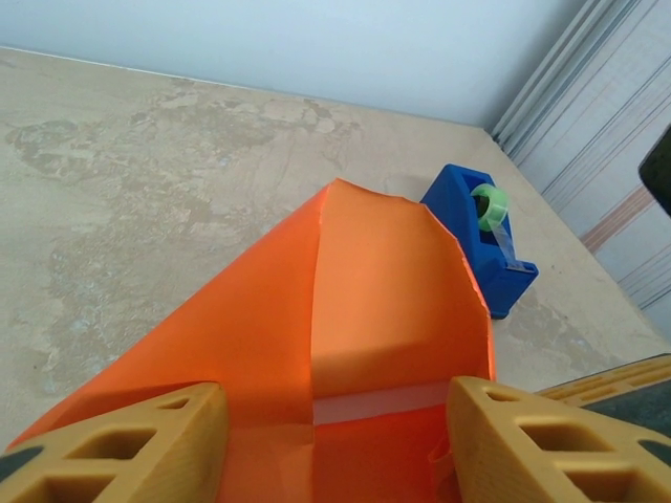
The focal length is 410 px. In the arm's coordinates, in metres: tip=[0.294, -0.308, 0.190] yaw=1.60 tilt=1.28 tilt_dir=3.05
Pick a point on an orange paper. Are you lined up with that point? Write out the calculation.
Orange paper: pixel (367, 272)
Where the gripper would land if lowered straight down: (334, 397)
Error right in the picture ≈ 0.001 m
Error up in the picture ≈ 0.023 m
Picture right, in the arm's axes = (cos(yaw), sin(yaw)) = (cos(1.60), sin(1.60)) = (-0.029, 1.000)
Picture up, in the arm's axes = (-sin(yaw), cos(yaw)) = (-1.000, -0.029)
Move = error right × picture right + error up × picture up = 0.001 × (-0.029, 1.000) + 0.023 × (-1.000, -0.029) = (-0.023, 0.000) m
Target = tip + move = (0.294, -0.308) + (-0.023, 0.000) = (0.271, -0.308) m
Distance to move = √((-0.023)² + 0.000²) = 0.023 m
Lined up (within 0.02 m)? 0.023 ≥ 0.02, so no
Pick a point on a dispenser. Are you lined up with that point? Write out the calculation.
Dispenser: pixel (477, 236)
Where the gripper would land if lowered straight down: (334, 397)
Error right in the picture ≈ 0.188 m
Error up in the picture ≈ 0.240 m
Picture right, in the arm's axes = (cos(yaw), sin(yaw)) = (cos(1.60), sin(1.60)) = (-0.029, 1.000)
Picture up, in the arm's axes = (-sin(yaw), cos(yaw)) = (-1.000, -0.029)
Move = error right × picture right + error up × picture up = 0.188 × (-0.029, 1.000) + 0.240 × (-1.000, -0.029) = (-0.245, 0.181) m
Target = tip + move = (0.294, -0.308) + (-0.245, 0.181) = (0.049, -0.127) m
Distance to move = √((-0.245)² + 0.181²) = 0.305 m
Lined up (within 0.02 m)? 0.305 ≥ 0.02, so no
